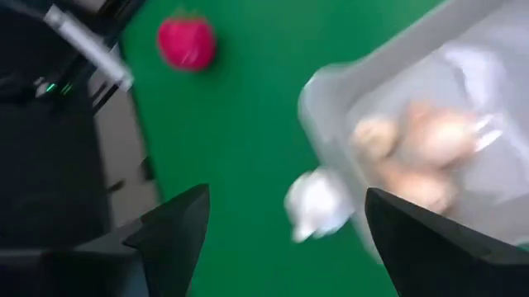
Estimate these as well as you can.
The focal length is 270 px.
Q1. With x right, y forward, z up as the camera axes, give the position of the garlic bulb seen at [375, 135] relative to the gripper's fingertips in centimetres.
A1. (7.8, 10.6, 3.1)

